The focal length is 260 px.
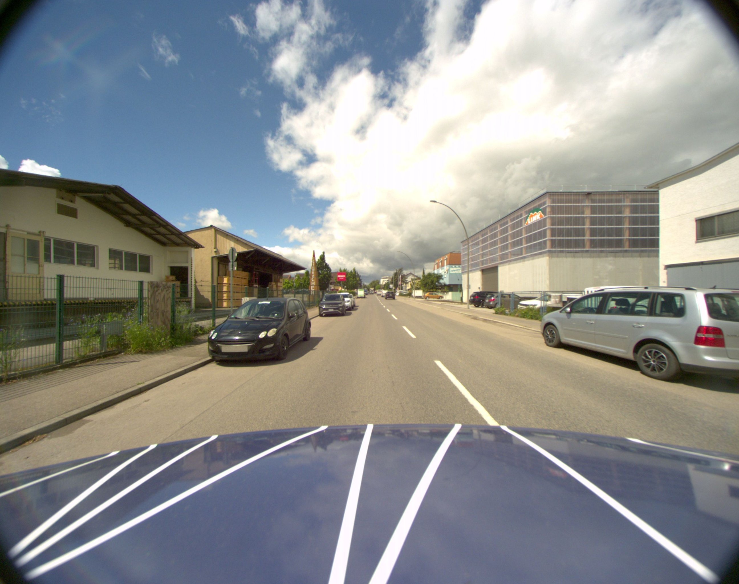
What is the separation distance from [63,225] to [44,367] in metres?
12.4

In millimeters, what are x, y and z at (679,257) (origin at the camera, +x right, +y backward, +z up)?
(20503, -17258, 2512)

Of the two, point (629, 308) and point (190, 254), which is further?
point (190, 254)

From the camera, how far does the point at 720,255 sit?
15.3 meters

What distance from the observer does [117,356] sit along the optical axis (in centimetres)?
610

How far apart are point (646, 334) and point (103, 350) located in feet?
36.4

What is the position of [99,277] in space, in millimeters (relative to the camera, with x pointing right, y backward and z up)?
(-15142, -14455, 991)

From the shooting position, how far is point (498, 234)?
38.9m

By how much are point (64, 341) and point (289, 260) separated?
107ft

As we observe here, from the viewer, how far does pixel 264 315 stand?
7715mm

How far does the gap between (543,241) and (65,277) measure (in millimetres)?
38126

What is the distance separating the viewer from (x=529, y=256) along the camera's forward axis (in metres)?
31.3

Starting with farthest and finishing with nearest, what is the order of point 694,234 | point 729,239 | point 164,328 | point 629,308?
1. point 694,234
2. point 729,239
3. point 164,328
4. point 629,308

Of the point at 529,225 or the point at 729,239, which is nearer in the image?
the point at 729,239

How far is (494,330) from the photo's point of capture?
11584 mm

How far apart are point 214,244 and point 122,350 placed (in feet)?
67.6

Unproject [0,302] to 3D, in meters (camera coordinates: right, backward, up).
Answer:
(-15.31, -10.74, -0.33)

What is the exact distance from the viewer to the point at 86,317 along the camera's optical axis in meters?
12.0

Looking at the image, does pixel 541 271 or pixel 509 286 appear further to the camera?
pixel 509 286

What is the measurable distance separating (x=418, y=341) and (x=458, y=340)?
1417mm

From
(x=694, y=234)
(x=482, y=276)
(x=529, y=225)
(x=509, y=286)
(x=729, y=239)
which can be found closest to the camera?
(x=729, y=239)

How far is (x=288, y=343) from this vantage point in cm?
662

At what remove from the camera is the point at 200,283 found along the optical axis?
23169 mm
